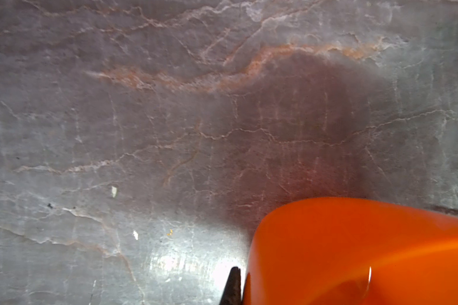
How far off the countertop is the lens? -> Around 124 mm
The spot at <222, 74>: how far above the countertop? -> Around 0 mm
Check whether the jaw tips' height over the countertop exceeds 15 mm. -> Yes
